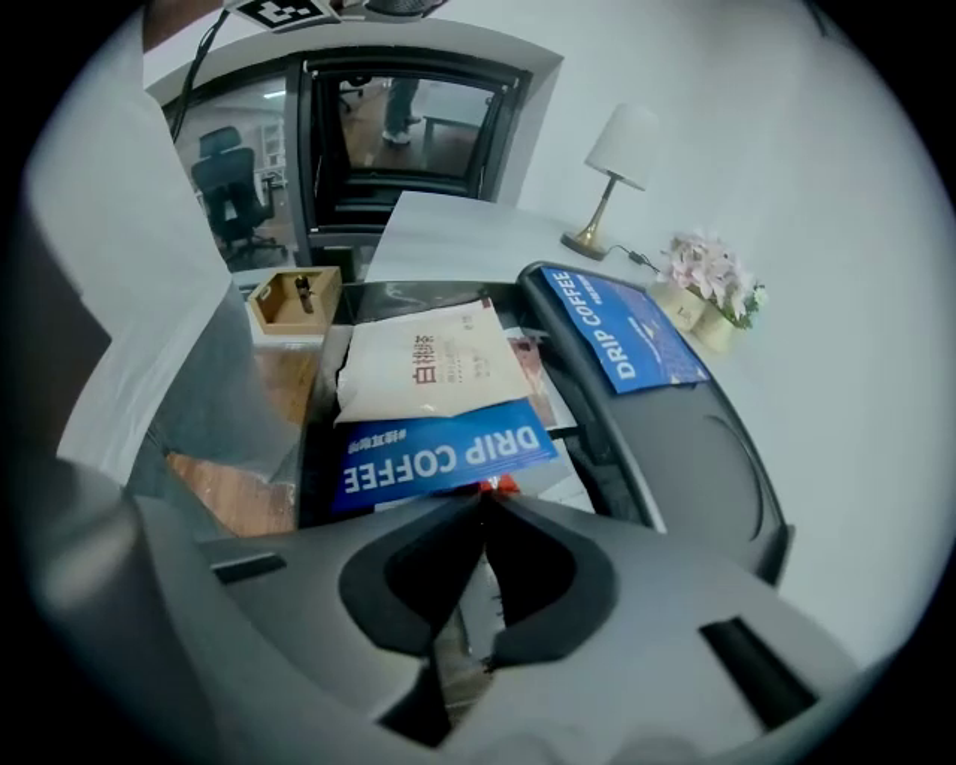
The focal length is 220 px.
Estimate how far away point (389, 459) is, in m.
0.09
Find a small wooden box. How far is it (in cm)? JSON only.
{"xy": [277, 307], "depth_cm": 98.0}
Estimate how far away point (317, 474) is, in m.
0.08
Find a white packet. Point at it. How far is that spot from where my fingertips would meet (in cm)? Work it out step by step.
Where the fingertips would meet: pixel (466, 483), depth: about 10.7 cm
White packet: pixel (442, 362), depth: about 11.5 cm
Ahead = object depth - fingertip depth = 11.5 - 10.7 = 0.8 cm
Right of the fingertips: about -1.2 cm
Down from the fingertips: about -6.1 cm
Straight-line distance = sqrt(ahead^2 + right^2 + down^2) = sqrt(0.8^2 + (-1.2)^2 + (-6.1)^2) = 6.3 cm
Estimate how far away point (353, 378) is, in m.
0.11
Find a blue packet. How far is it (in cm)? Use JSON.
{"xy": [393, 457], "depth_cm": 9.3}
